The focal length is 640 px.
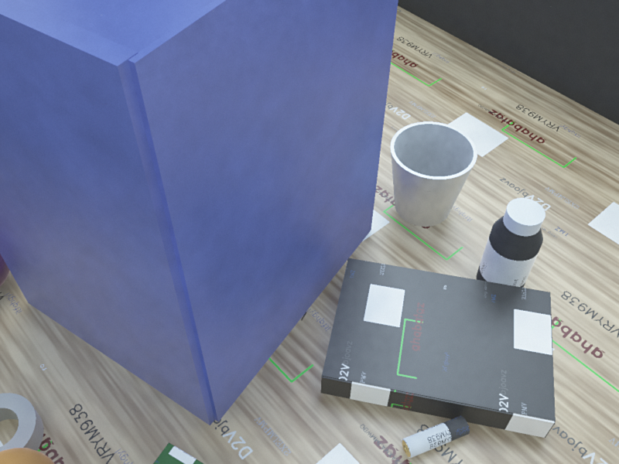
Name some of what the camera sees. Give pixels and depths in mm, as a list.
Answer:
- bottle [513,244]: 522 mm
- cup [429,159]: 638 mm
- book [443,347]: 508 mm
- battery [435,436]: 474 mm

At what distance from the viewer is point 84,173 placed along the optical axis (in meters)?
0.33

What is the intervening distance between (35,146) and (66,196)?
1.33 inches

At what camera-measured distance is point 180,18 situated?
10.75 inches

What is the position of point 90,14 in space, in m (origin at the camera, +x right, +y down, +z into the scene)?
(-0.093, -0.093, 0.275)

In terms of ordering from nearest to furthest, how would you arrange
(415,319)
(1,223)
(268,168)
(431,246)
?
1. (268,168)
2. (1,223)
3. (415,319)
4. (431,246)

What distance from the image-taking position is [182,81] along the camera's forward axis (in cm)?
28.2

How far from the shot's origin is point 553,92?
771 millimetres

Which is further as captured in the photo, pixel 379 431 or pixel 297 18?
pixel 379 431

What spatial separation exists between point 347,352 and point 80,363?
219 millimetres

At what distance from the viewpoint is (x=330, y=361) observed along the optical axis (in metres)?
0.50

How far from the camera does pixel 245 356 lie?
1.590ft

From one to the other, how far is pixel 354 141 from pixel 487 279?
0.18 metres

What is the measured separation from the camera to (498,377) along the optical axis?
1.614 feet

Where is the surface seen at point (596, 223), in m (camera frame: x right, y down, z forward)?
(0.282, -0.009, 0.633)

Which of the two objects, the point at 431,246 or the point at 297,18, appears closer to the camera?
the point at 297,18

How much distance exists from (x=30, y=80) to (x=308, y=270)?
277mm

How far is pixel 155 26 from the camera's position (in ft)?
0.88
